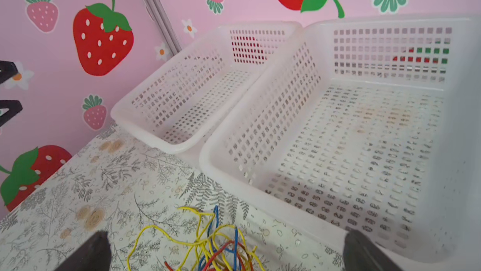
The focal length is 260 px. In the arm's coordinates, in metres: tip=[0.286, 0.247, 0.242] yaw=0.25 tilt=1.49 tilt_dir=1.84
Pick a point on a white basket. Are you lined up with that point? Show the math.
White basket: pixel (358, 138)
Where the gripper would land if it went straight down: below the image
Gap right in the image ~ 0.138 m
Gap up in the image ~ 0.239 m
Image right, in the arm's axes = (cos(yaw), sin(yaw)) = (cos(0.25), sin(0.25)) = (0.969, 0.247)
Image up, in the arm's axes = (-sin(yaw), cos(yaw)) = (-0.247, 0.969)
Move = gap right * image right + gap up * image up = 0.138 * (0.969, 0.247) + 0.239 * (-0.247, 0.969) = (0.075, 0.266) m
Target = tip + move = (0.286, 0.247) + (0.075, 0.266) = (0.361, 0.513) m
Length of the move = sqrt(0.075**2 + 0.266**2) = 0.276 m
Lined up (within 0.02 m)? 0.276 >= 0.02, so no
